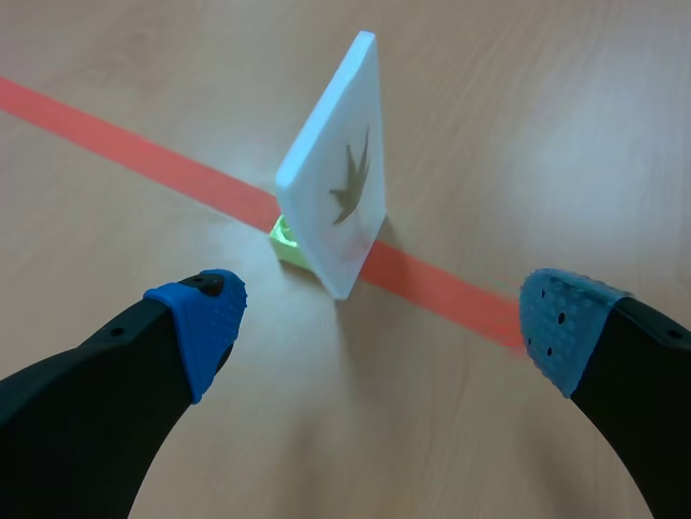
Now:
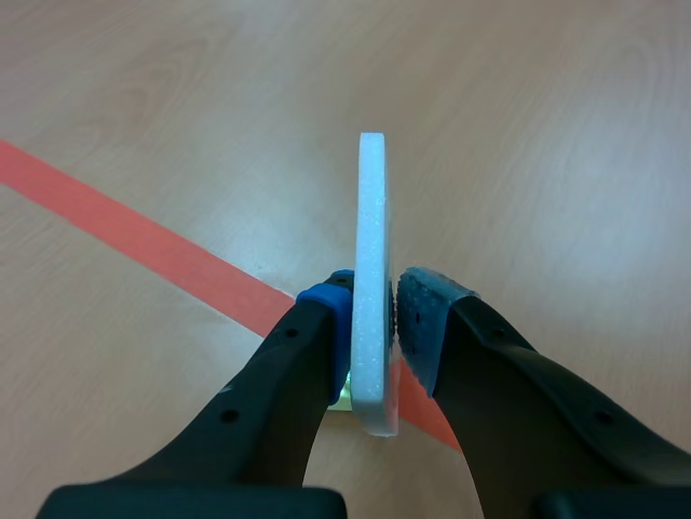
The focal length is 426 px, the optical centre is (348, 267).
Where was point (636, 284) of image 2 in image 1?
[575, 174]
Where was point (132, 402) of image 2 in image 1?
[155, 286]
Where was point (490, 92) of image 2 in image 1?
[452, 22]
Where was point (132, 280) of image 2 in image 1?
[145, 193]
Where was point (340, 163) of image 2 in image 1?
[319, 89]
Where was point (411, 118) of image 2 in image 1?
[381, 48]
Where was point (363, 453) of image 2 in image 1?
[348, 311]
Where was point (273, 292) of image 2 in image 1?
[269, 196]
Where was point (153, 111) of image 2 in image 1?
[149, 54]
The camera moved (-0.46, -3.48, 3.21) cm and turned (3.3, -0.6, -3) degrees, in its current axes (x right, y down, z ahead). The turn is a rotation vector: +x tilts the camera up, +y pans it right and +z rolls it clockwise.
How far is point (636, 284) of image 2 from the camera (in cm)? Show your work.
Match in image 1: (575, 174)
Lens distortion: small
With the camera's turn undone = (575, 174) rotated by (-3.3, 0.6, 3) degrees = (582, 211)
Shift in y = 211 - 284 = -73 px
Pixels from centre = 211 - 267 = -56 px
Depth = (focal length · move down - pixels from centre · move ahead) / shift = (426 · (-3.48) - (-56) · 3.21) / (-73) = (-1482.48 - (-179.76)) / (-73) = -1302.72 / (-73) = 17.8 cm
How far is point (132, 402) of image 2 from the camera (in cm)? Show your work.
Match in image 1: (155, 286)
Lens distortion: small
With the camera's turn undone = (155, 286) rotated by (-3.3, 0.6, 3) degrees = (158, 300)
Shift in y = 300 - 402 = -102 px
Pixels from centre = 300 - 267 = 33 px
Depth = (focal length · move down - pixels from centre · move ahead) / shift = (426 · (-3.48) - 33 · 3.21) / (-102) = (-1482.48 - 105.93) / (-102) = -1588.41 / (-102) = 15.6 cm
